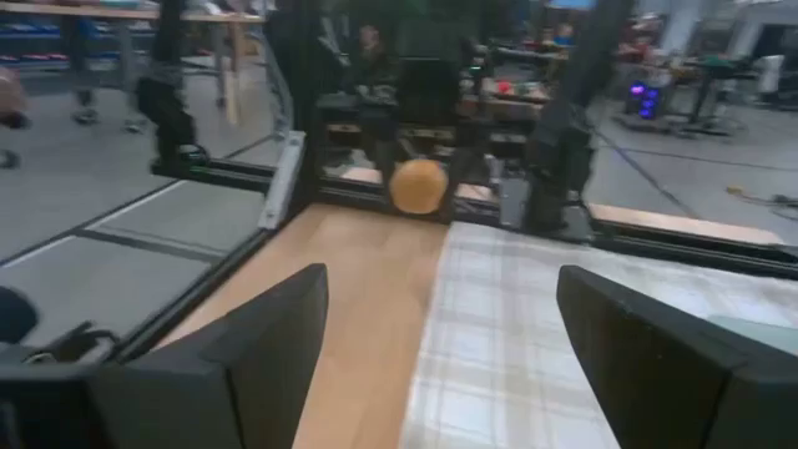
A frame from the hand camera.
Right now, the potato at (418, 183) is 0.21 meters from the gripper tips.
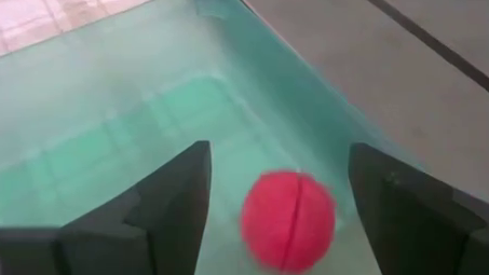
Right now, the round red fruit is 0.06 meters from the gripper tips.
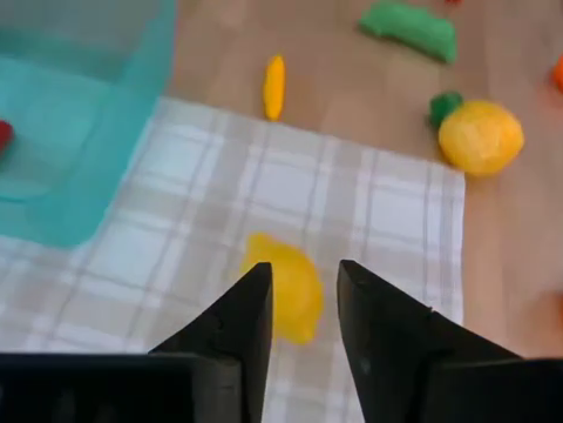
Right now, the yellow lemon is 0.08 meters from the gripper tips.
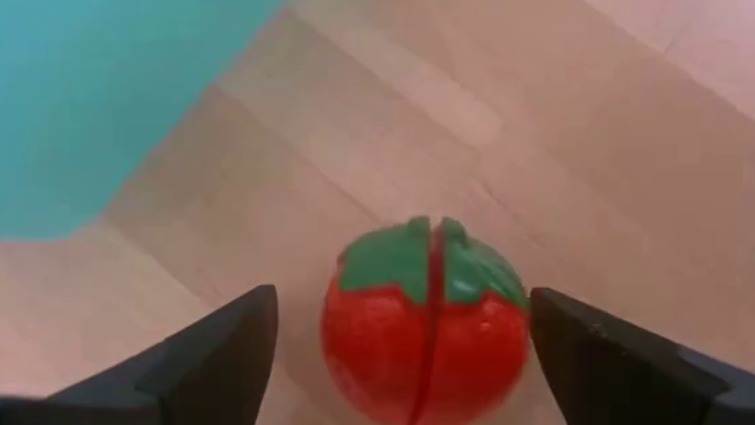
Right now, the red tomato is 0.03 meters from the gripper tips.
